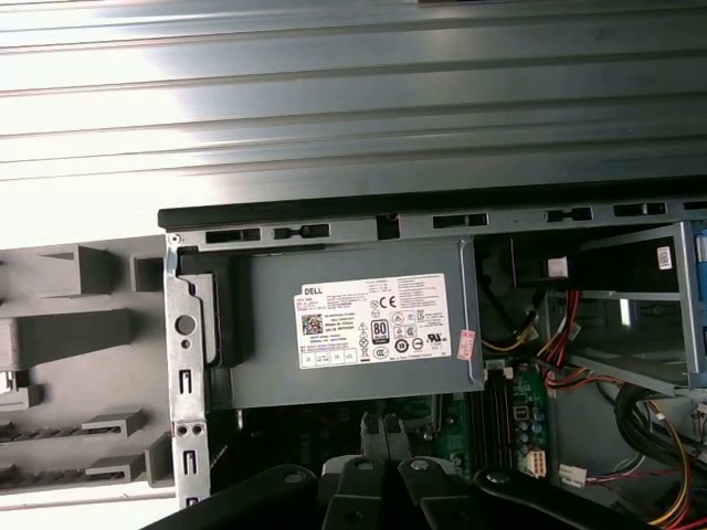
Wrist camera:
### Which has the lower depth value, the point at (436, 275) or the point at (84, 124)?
the point at (436, 275)

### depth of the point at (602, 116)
39.0cm

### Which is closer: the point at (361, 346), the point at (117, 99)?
the point at (361, 346)

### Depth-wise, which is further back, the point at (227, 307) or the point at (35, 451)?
the point at (35, 451)

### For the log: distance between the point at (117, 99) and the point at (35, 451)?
31.1cm

